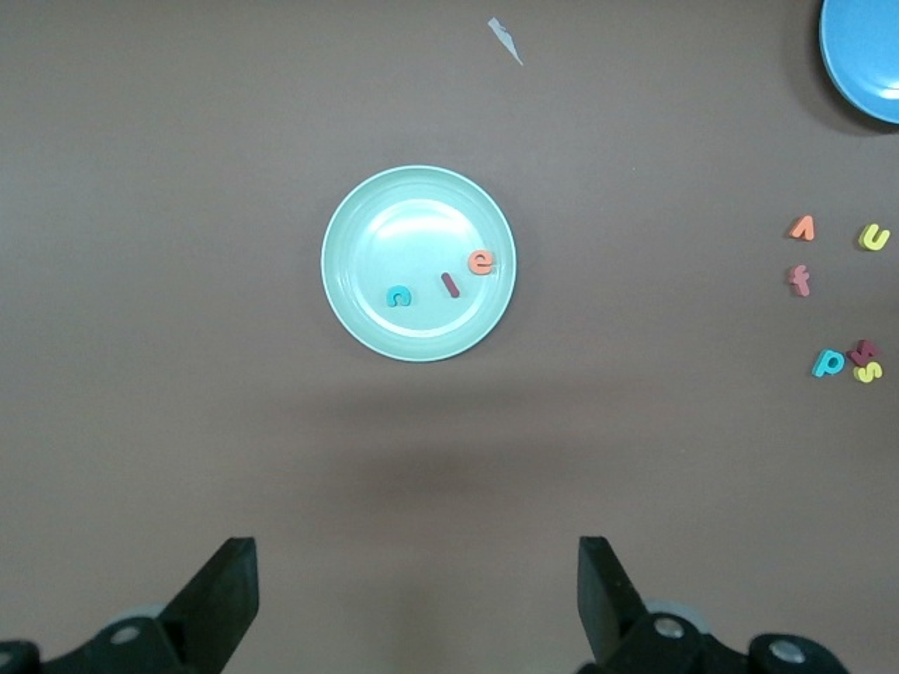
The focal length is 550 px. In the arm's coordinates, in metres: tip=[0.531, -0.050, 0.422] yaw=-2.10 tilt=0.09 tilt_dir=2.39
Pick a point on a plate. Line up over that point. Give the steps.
Plate: pixel (408, 288)
Where the gripper would land: (451, 334)
Gap right in the picture ≈ -0.045 m
Gap up in the picture ≈ 0.049 m
Picture right, in the arm's axes = (cos(yaw), sin(yaw)) = (cos(-2.10), sin(-2.10)) = (-0.505, -0.863)
Picture up, in the arm's axes = (-sin(yaw), cos(yaw)) = (0.863, -0.505)
Move = gap right · picture right + gap up · picture up = -0.045 · (-0.505, -0.863) + 0.049 · (0.863, -0.505) = (0.065, 0.014) m
Goal = tip + move = (0.531, -0.050) + (0.065, 0.014) = (0.596, -0.036) m
Distance to move = √(0.065² + 0.014²) = 0.066 m
Lined up before the move (within 0.02 m)? 0.066 ≥ 0.02, so no
